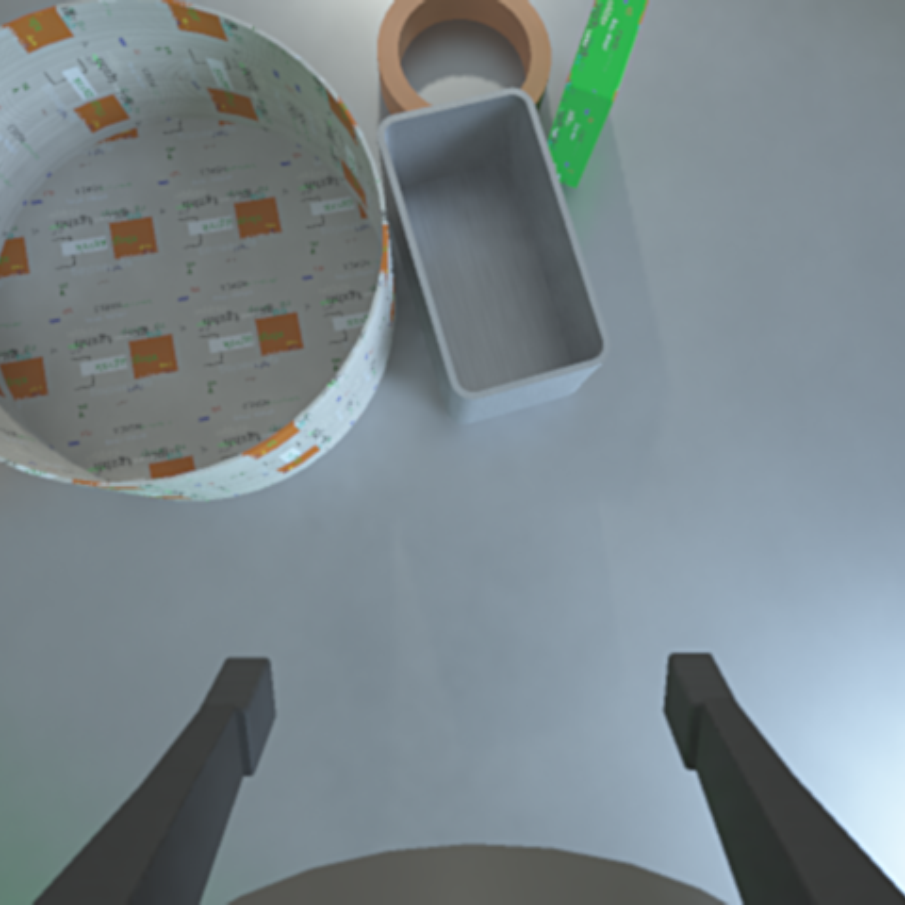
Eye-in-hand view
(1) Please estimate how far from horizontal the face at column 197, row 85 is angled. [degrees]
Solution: About 90 degrees.
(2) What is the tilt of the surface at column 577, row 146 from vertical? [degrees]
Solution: About 0 degrees.
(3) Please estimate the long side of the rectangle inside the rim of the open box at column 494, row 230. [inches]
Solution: About 5 inches.
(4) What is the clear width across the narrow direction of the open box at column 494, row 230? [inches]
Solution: About 3 inches.
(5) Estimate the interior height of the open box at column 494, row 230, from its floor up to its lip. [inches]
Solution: About 3 inches.
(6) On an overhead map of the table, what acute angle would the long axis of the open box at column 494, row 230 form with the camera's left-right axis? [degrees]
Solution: About 74 degrees.
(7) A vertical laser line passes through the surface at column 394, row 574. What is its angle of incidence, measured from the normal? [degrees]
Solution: About 0 degrees.
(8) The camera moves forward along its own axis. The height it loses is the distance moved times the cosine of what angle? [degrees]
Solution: About 7 degrees.
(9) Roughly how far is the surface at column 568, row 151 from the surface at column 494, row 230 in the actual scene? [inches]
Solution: About 2 inches.
